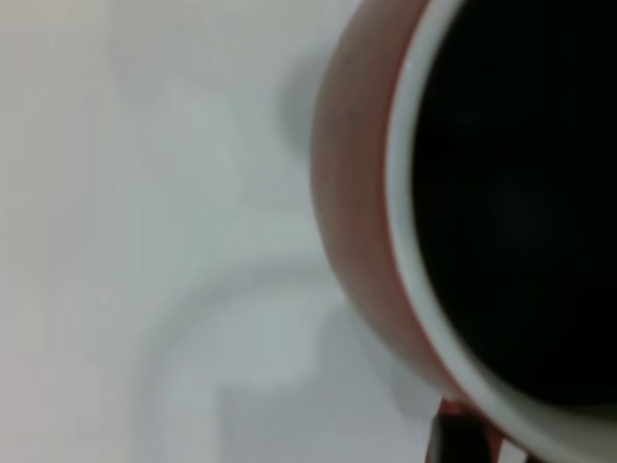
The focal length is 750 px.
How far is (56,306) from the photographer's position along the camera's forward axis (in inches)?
7.55

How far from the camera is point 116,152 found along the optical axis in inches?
7.40

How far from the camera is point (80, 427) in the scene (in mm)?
196

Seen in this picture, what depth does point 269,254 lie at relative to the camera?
0.630 feet

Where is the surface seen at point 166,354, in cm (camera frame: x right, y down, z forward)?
(-3.6, 3.1, 19.4)

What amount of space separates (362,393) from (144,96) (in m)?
0.093

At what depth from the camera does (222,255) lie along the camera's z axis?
7.55 inches

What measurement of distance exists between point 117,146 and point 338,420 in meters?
0.090

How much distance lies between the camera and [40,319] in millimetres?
192

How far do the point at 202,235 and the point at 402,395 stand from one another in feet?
0.219

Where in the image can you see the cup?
(363,202)

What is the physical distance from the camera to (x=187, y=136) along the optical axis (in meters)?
0.188

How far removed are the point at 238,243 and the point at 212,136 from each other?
0.027m

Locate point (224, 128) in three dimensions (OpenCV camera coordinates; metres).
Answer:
(-0.021, -0.025, 0.188)

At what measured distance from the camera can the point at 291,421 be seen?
0.648 feet
